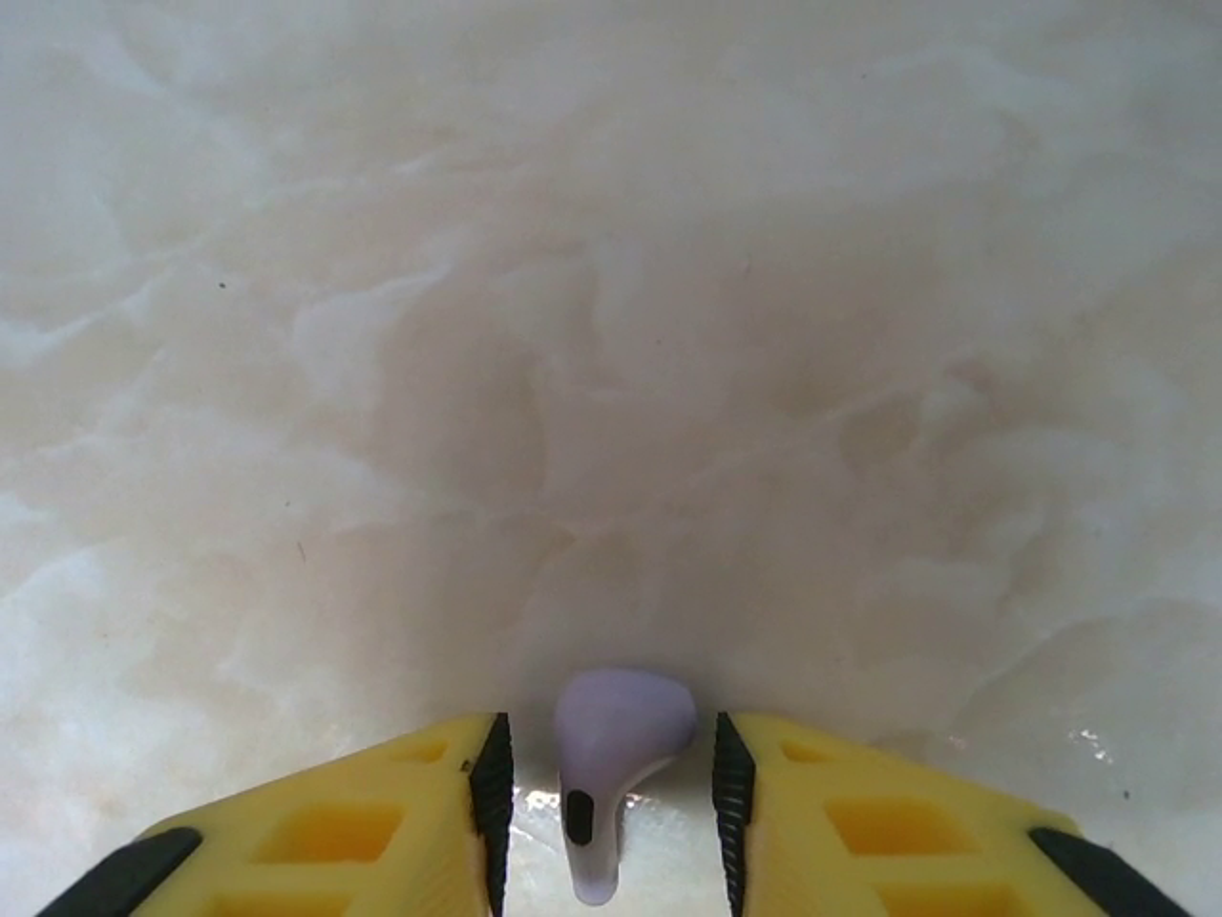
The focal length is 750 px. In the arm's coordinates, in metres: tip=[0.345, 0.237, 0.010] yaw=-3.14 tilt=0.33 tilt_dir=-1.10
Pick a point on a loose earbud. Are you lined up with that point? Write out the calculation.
Loose earbud: pixel (621, 726)
Where the gripper would land: (616, 750)
Error right in the image: about 0.001 m
Error up in the image: about 0.005 m
Image right, in the arm's axes = (cos(yaw), sin(yaw)) = (cos(-3.14), sin(-3.14)) = (-1.000, -0.002)
Image up, in the arm's axes = (-sin(yaw), cos(yaw)) = (0.002, -1.000)
Move = error right * image right + error up * image up = 0.001 * (-1.000, -0.002) + 0.005 * (0.002, -1.000) = (-0.001, -0.005) m
New position = tip + move = (0.345, 0.237) + (-0.001, -0.005) = (0.344, 0.232) m
Length of the move = sqrt((-0.001)^2 + (-0.005)^2) = 0.005 m
Lined up (within 0.02 m)? 0.005 < 0.02, so yes
